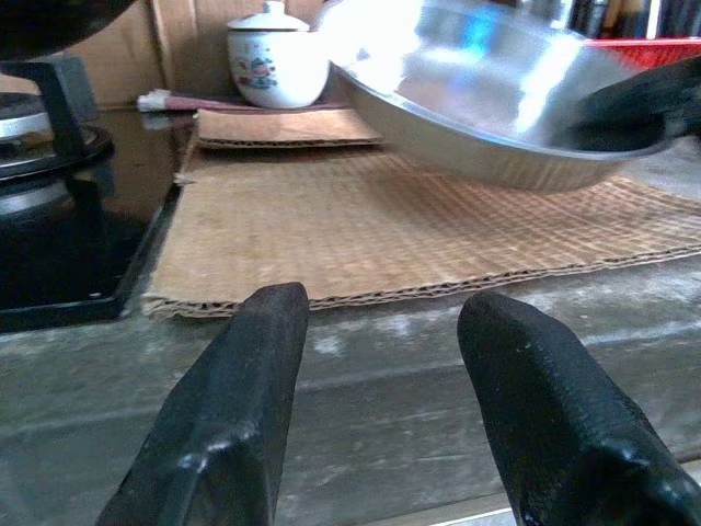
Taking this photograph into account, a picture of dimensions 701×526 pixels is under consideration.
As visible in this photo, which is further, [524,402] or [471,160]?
[471,160]

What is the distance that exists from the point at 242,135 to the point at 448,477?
27.8 cm

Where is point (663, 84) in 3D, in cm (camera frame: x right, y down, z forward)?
(13.4, -7.6, 19.2)

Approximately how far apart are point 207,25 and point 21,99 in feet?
0.955

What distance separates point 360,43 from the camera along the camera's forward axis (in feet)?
0.819

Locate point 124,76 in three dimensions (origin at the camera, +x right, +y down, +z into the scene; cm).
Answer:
(-28.3, -22.8, 55.1)

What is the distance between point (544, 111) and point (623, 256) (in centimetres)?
11.6

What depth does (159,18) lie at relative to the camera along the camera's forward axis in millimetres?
531

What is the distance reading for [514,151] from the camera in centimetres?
15.9

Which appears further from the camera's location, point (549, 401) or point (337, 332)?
point (337, 332)

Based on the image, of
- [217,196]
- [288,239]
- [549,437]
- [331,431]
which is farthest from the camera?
[217,196]

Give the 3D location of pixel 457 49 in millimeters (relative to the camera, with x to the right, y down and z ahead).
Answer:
(64, -130, 275)

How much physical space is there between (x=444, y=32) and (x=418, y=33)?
0.054 feet

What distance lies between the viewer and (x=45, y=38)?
281mm

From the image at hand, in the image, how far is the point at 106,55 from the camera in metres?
0.538

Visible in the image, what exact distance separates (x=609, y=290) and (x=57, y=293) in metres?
0.202

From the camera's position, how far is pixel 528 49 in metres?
0.270

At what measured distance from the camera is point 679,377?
164mm

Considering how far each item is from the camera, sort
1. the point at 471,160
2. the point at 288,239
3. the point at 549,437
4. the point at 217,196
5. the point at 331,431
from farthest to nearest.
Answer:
1. the point at 217,196
2. the point at 288,239
3. the point at 471,160
4. the point at 331,431
5. the point at 549,437

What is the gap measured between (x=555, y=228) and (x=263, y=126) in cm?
26.2

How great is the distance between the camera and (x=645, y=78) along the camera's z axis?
19.8 cm

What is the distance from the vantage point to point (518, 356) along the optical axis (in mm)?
72
